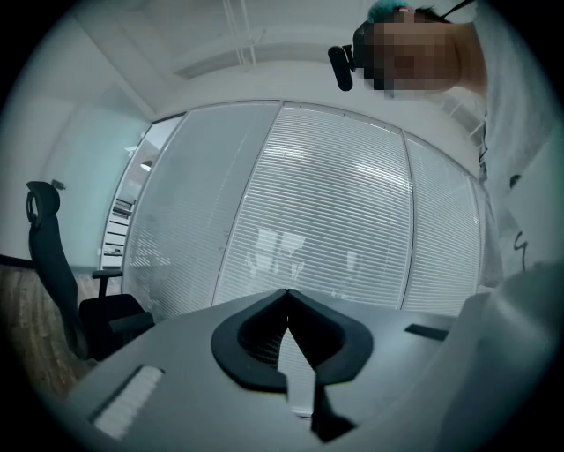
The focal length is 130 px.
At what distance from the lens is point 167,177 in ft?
3.018

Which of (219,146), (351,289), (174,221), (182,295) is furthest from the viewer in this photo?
(219,146)

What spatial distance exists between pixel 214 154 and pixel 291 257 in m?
0.955

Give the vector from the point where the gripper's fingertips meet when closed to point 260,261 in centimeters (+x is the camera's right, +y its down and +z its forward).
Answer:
(-13.1, 14.7, 59.5)

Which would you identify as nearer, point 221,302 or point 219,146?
point 221,302

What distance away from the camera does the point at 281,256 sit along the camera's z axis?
70.0 cm

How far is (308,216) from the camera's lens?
0.731m

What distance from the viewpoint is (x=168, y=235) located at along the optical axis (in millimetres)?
802

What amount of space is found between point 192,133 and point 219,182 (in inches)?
30.61

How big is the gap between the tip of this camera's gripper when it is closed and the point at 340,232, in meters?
0.663

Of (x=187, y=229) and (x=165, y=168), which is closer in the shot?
(x=187, y=229)

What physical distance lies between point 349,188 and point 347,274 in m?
0.503

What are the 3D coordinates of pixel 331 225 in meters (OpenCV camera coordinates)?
(0.270, 0.002, 0.709)

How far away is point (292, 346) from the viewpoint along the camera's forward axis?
1.808ft

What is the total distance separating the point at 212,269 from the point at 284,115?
4.192 feet

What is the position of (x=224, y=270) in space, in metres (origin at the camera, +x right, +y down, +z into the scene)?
(-0.341, 0.265, 0.715)

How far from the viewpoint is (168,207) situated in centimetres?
85.2

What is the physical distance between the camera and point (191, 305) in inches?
26.97

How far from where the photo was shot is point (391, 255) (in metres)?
0.639

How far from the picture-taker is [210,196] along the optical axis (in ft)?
2.700

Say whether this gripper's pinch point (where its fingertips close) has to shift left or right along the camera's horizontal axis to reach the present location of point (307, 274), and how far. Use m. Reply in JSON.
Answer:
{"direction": "right", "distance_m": 0.119}

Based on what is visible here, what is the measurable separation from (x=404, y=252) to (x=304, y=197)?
70.9cm

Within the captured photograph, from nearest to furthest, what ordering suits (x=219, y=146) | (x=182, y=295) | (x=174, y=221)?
(x=182, y=295) → (x=174, y=221) → (x=219, y=146)

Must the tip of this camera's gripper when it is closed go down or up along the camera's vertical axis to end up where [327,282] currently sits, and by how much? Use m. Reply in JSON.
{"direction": "down", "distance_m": 0.250}

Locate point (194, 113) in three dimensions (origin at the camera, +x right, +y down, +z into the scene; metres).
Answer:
(-1.029, -1.300, 1.097)

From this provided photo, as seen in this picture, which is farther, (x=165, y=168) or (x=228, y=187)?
(x=165, y=168)

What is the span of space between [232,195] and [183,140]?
94.1cm
